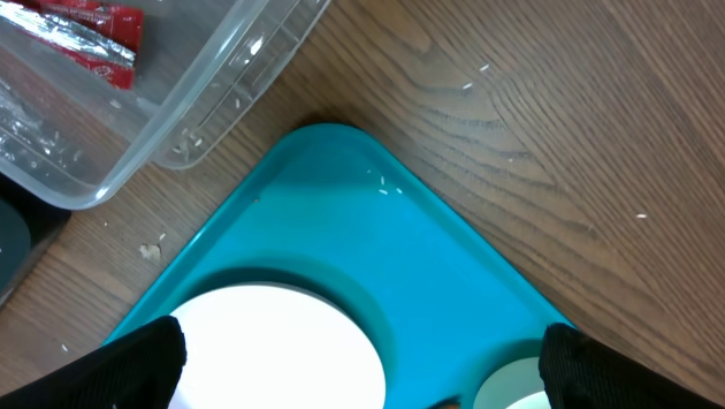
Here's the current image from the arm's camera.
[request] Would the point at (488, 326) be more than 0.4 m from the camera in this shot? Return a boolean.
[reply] False
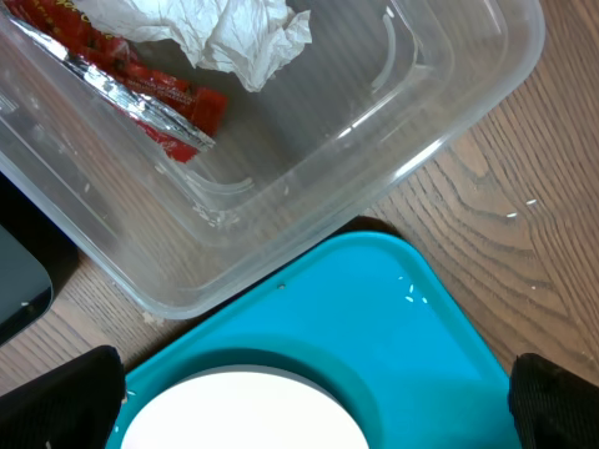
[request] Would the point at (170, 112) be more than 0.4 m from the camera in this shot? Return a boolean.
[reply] False
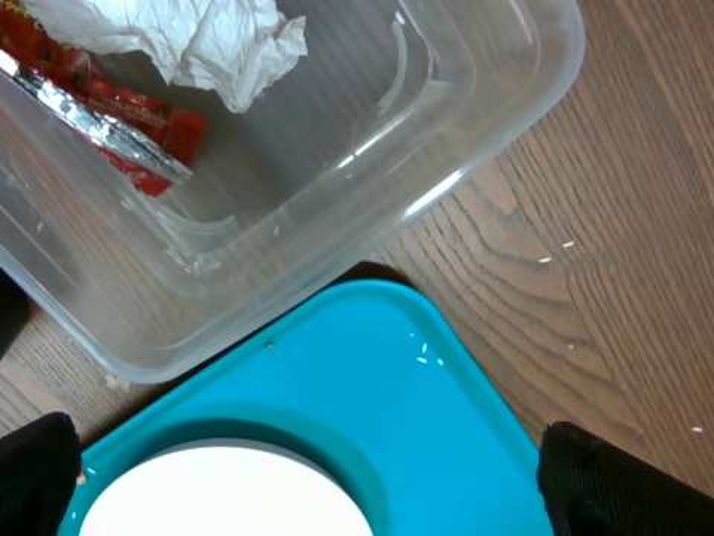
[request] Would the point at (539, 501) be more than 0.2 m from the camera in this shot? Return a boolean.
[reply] True
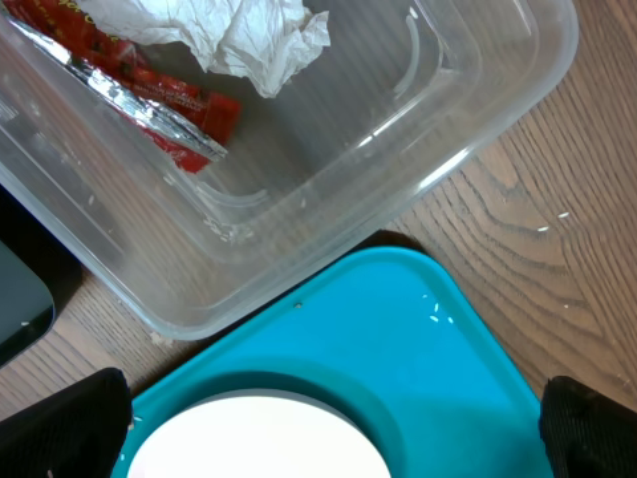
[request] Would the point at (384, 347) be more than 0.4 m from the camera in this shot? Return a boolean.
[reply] False
